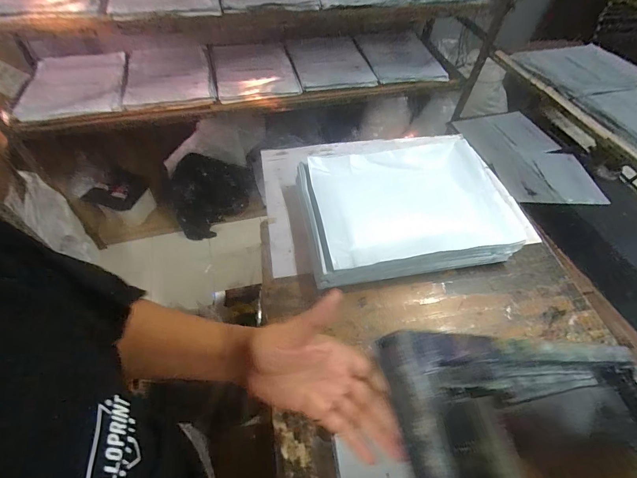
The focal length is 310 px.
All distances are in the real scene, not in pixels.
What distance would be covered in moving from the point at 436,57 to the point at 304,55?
0.642m

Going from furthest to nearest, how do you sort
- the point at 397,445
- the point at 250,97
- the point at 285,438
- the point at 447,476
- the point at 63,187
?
the point at 63,187 → the point at 250,97 → the point at 285,438 → the point at 397,445 → the point at 447,476

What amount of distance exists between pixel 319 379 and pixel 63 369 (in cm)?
32.7

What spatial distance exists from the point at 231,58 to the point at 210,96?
37.1 cm

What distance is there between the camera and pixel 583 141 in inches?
60.08

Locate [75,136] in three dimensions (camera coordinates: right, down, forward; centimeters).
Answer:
(-109.2, -46.1, 141.2)

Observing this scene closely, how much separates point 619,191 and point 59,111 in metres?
2.484

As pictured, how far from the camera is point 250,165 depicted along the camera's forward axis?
6.568 feet

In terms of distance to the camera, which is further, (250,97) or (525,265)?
(250,97)

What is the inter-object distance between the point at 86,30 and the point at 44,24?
10.9 cm

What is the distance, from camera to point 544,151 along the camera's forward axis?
1.581m

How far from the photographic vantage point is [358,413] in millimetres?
297

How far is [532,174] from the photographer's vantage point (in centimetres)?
146.0

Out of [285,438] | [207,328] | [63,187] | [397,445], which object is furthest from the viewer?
[63,187]

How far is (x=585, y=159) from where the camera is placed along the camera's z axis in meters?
1.527

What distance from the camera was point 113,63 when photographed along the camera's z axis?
1400 mm

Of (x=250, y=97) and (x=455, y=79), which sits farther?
(x=455, y=79)

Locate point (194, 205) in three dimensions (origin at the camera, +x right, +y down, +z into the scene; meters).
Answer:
(-0.724, -0.195, 1.842)

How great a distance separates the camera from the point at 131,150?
1516mm

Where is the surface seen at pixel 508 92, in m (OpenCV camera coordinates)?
(1.265, -0.976, 2.095)

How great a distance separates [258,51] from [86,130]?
33.98 inches

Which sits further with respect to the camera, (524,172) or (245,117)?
(245,117)

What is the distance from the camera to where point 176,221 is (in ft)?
6.009
